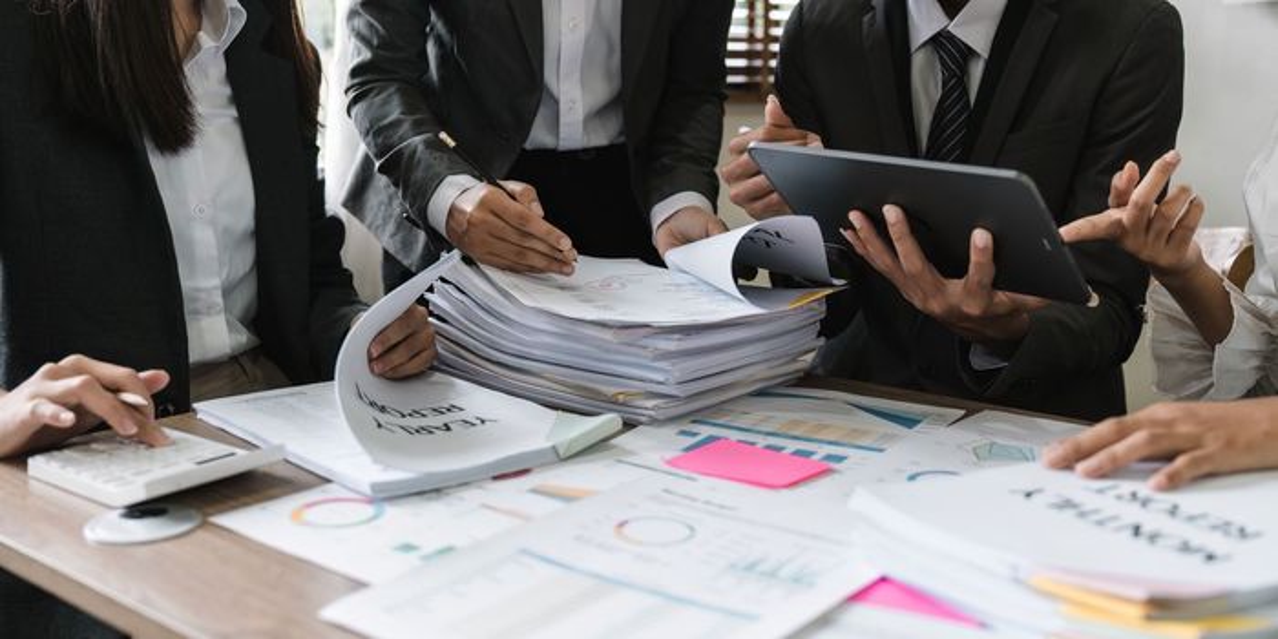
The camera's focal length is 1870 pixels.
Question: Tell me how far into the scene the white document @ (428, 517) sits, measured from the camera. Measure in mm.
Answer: The camera sees the white document @ (428, 517) at a depth of 1113 mm.

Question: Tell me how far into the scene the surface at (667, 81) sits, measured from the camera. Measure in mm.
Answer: The camera sees the surface at (667, 81) at a depth of 1797 mm.

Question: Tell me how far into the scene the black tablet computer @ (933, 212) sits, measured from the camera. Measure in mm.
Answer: The camera sees the black tablet computer @ (933, 212) at a depth of 1296 mm.

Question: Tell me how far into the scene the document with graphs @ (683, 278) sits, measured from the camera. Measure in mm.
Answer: The camera sees the document with graphs @ (683, 278) at a depth of 1463 mm.

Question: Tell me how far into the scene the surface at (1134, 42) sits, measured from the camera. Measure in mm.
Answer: The camera sees the surface at (1134, 42) at a depth of 1592 mm.

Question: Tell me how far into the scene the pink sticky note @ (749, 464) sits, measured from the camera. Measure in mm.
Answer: The camera sees the pink sticky note @ (749, 464) at a depth of 1209 mm.

